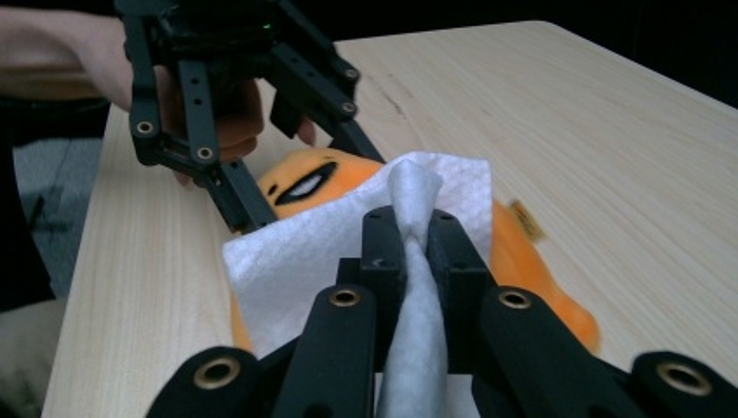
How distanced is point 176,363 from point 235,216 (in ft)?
0.32

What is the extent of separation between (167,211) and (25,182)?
1.52m

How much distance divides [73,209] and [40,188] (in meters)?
0.20

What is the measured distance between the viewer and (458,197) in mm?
112

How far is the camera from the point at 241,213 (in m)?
0.14

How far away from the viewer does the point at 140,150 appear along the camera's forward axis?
0.14m

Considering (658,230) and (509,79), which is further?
(509,79)

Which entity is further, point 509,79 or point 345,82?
point 509,79

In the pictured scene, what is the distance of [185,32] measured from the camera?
0.16 m

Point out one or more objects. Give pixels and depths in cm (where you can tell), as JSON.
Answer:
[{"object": "white wipe", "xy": [333, 237]}, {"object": "plush toy", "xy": [300, 185], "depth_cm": 14.4}]

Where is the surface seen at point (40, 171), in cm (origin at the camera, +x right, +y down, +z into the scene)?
(-120.2, -13.7, 137.7)

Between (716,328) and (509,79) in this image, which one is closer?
(716,328)

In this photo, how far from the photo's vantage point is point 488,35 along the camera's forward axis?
0.54 metres

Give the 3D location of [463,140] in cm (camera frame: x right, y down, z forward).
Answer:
(8.5, -6.1, 33.7)

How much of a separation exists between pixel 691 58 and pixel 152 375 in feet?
5.59

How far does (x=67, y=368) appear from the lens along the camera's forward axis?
18.3 cm

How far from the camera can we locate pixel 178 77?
16.4cm

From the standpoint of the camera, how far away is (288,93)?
18.6 cm
